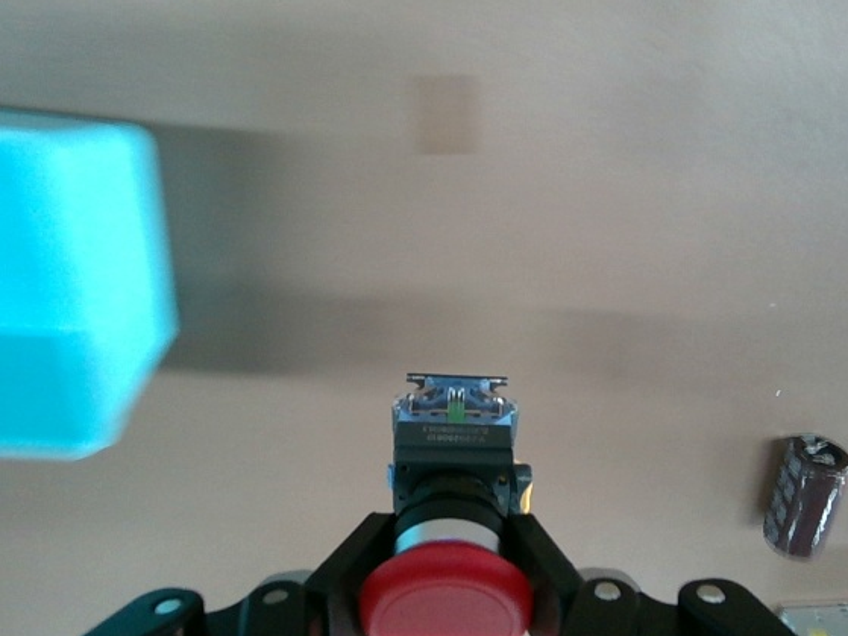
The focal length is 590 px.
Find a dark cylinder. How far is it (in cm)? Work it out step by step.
Location: (803, 497)
Edge pixels: (785, 555), (824, 437)
Apparent span = √((824 − 785)² + (555 − 437)²) = 124 px
Real span ≈ 6.6 cm
Distance from the camera = focal length × real span ÷ apparent span = 590 × 6.6 ÷ 124 = 31.4 cm
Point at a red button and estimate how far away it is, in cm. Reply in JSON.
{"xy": [446, 603], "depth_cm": 12.4}
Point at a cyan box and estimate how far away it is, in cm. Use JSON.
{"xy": [70, 292], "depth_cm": 17.9}
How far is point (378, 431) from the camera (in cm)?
29.1
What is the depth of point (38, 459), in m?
0.285
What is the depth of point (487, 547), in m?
0.131
